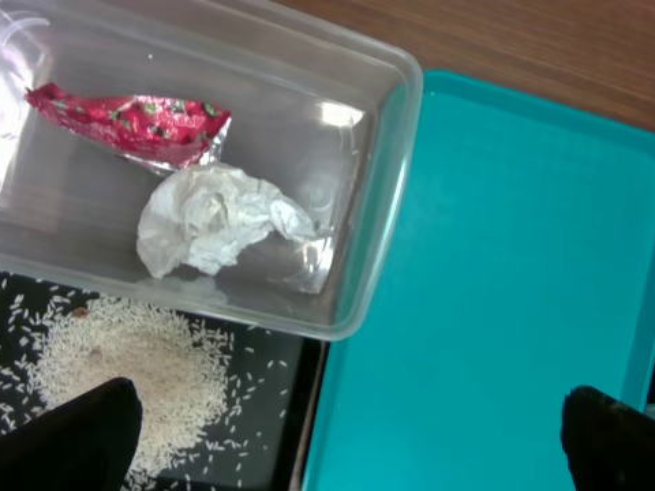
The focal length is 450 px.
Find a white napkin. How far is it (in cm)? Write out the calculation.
Position in the image: (213, 210)
Endpoints: (136, 243), (280, 192)
Apparent size = √((280 − 136)² + (243 − 192)²) = 153 px
True size ≈ 10.6 cm
Depth = focal length × true size ÷ apparent size = 450 × 10.6 ÷ 153 = 31.2 cm
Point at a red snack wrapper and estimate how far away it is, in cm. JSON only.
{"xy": [165, 131], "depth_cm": 32.8}
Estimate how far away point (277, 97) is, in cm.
36.0
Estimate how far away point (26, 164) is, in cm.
33.1
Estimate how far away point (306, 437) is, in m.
0.371
